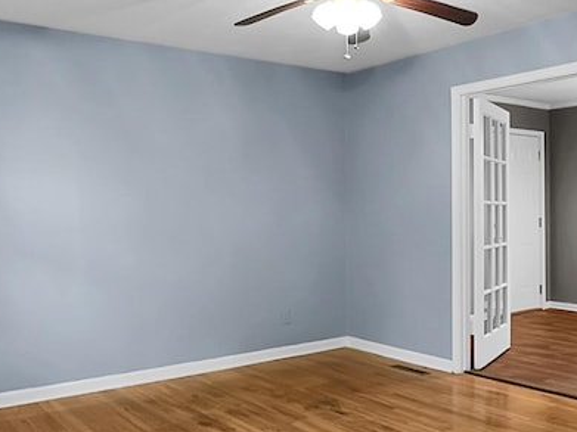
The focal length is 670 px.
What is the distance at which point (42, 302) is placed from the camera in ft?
14.0

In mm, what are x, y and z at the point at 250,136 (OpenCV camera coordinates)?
(-298, -625, 5195)

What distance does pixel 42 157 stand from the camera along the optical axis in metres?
4.28

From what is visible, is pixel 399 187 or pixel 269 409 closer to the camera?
pixel 269 409

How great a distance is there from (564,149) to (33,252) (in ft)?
19.8

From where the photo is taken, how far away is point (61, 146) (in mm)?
4343

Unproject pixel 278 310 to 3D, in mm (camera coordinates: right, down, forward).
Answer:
(-80, 752, 5373)

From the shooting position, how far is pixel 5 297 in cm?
415

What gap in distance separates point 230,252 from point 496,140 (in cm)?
227

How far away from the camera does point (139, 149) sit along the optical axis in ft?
15.2

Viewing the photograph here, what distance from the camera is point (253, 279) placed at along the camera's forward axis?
206 inches

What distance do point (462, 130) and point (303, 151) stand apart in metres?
1.38

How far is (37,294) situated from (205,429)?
4.70ft

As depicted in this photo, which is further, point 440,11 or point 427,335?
point 427,335

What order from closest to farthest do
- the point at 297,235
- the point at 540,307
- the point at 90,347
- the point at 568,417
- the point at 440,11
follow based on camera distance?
the point at 440,11 → the point at 568,417 → the point at 90,347 → the point at 297,235 → the point at 540,307

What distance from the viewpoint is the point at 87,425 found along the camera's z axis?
3802mm

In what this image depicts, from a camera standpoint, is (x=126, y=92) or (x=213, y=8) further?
(x=126, y=92)

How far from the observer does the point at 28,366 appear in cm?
425

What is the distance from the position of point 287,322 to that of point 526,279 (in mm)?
3522

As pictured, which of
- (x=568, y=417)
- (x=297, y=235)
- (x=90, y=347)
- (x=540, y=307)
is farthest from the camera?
(x=540, y=307)

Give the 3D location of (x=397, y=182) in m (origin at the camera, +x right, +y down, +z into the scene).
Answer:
(0.87, -0.27, 5.24)

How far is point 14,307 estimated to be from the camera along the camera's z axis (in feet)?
13.7

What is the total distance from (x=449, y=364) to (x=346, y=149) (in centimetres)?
201
